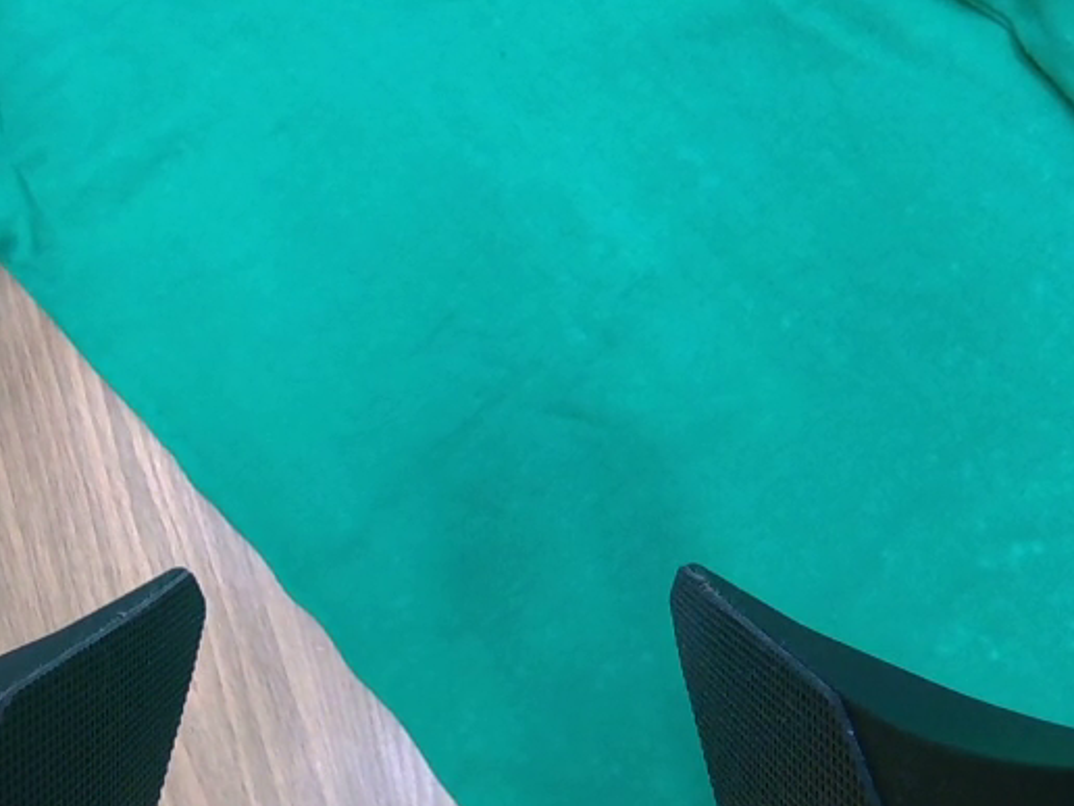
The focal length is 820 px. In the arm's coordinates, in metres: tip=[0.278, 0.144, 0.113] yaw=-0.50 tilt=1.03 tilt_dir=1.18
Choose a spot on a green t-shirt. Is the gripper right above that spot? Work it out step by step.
Green t-shirt: at (525, 292)
Going straight down, the gripper lands at: (505, 592)
Gap right in the image ≈ 0.009 m
Gap up in the image ≈ 0.094 m
Image right, in the arm's axes = (cos(yaw), sin(yaw)) = (cos(-0.50), sin(-0.50)) = (0.878, -0.479)
Image up, in the arm's axes = (-sin(yaw), cos(yaw)) = (0.479, 0.878)
Move = gap right · image right + gap up · image up = 0.009 · (0.878, -0.479) + 0.094 · (0.479, 0.878) = (0.053, 0.078) m
New position = tip + move = (0.278, 0.144) + (0.053, 0.078) = (0.331, 0.222) m
Length of the move = √(0.053² + 0.078²) = 0.094 m
Lined up (within 0.02 m)? 0.094 ≥ 0.02, so no
